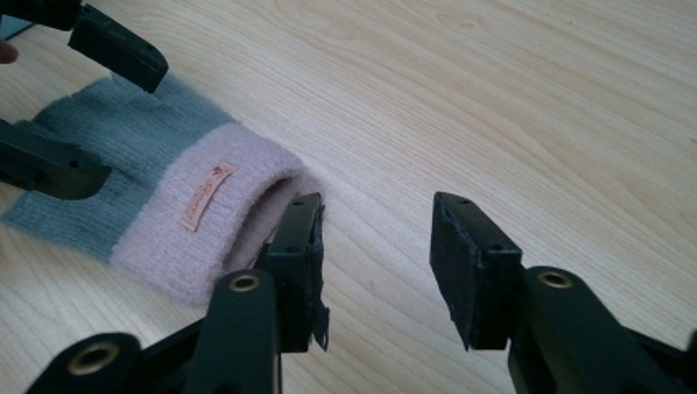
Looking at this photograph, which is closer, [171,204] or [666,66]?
[171,204]

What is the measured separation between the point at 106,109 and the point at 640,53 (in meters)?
0.347

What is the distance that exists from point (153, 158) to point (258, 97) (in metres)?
0.078

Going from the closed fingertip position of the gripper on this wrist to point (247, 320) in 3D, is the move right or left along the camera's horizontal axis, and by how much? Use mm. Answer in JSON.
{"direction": "left", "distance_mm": 25}

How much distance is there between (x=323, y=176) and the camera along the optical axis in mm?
200

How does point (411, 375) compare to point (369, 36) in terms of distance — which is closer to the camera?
point (411, 375)

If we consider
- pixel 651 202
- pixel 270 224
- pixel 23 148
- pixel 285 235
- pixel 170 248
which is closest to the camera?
pixel 285 235

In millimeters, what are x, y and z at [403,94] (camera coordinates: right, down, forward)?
(36, -66, 229)

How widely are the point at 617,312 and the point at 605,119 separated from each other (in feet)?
0.401

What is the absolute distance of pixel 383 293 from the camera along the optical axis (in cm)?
17.1

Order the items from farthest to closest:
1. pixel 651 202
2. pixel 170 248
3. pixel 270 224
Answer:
pixel 651 202, pixel 270 224, pixel 170 248

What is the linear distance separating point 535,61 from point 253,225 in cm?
21.8

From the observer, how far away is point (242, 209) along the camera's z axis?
0.146 meters

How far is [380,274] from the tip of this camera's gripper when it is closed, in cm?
7.0

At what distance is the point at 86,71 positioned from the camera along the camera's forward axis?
0.235 metres

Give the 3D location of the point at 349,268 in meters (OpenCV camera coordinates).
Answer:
(0.001, 0.035, 0.176)

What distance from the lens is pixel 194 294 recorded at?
0.463 feet

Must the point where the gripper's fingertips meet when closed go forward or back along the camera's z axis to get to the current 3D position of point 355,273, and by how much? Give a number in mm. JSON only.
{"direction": "forward", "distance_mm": 63}

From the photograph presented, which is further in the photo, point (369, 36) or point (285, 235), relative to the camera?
point (369, 36)

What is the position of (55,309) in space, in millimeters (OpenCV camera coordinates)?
(-136, 52, 165)

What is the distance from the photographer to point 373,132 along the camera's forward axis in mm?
215

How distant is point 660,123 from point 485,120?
0.362ft

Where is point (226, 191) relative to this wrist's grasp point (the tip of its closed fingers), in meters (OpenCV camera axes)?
(-0.060, -0.009, 0.038)

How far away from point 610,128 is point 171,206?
252mm

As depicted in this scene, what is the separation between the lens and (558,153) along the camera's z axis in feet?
0.691

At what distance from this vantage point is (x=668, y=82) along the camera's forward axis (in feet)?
0.782

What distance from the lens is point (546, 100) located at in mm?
229
